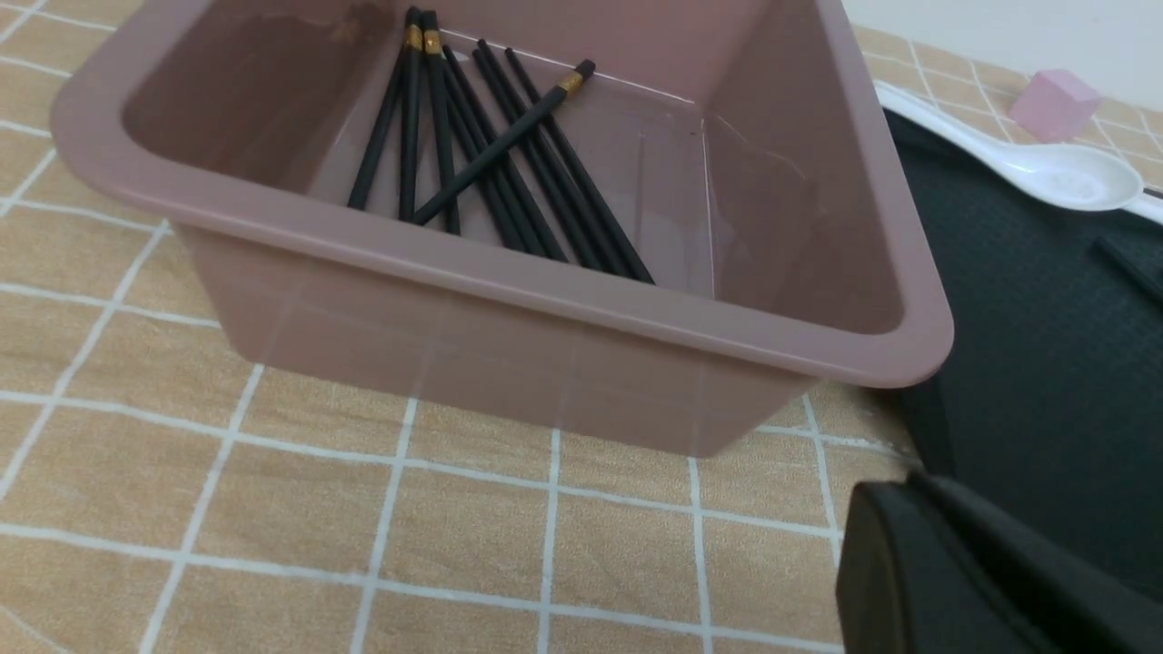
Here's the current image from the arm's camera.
Ignore everything else; how wide is the pink cube? Tell me briefly.

Maybe 4.7 cm.

